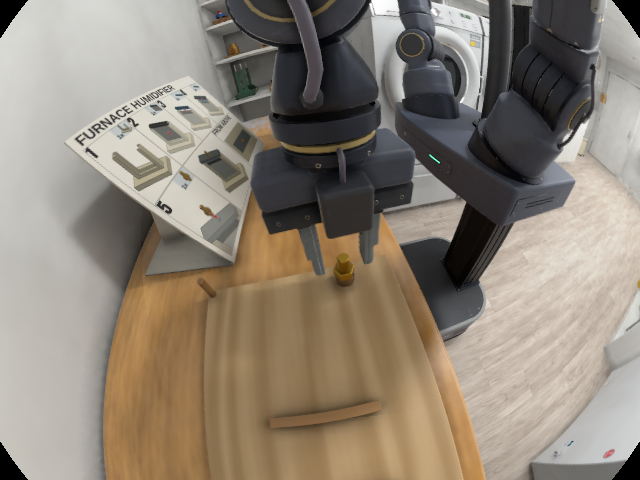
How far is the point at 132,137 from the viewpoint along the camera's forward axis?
8.99 inches

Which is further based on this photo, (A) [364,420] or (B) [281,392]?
(B) [281,392]

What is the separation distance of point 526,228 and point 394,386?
1904 mm

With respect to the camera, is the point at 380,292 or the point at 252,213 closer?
the point at 380,292

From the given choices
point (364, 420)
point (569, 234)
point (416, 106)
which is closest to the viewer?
point (364, 420)

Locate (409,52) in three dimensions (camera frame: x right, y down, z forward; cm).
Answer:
(22.2, -46.5, 39.9)

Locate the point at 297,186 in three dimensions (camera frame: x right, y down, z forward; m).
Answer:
(-0.014, -0.033, 0.138)

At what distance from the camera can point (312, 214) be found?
6.19 inches

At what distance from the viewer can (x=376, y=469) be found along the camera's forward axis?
123 millimetres

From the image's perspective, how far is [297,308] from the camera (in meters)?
0.249

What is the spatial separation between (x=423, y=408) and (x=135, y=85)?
2.768 feet

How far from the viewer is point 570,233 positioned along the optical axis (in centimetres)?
112.8

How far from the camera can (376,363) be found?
0.195 m

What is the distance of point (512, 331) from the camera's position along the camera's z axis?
843 mm

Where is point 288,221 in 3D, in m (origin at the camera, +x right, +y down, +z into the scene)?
(-0.022, -0.013, 0.158)

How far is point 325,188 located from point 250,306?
0.626 feet

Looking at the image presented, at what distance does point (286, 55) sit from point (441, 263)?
41.21 inches

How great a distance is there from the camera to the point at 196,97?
0.407 metres

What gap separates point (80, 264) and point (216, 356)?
289 mm

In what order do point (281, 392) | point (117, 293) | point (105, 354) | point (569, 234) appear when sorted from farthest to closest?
1. point (569, 234)
2. point (117, 293)
3. point (105, 354)
4. point (281, 392)

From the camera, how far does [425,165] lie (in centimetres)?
43.0

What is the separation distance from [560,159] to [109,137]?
389.5 centimetres
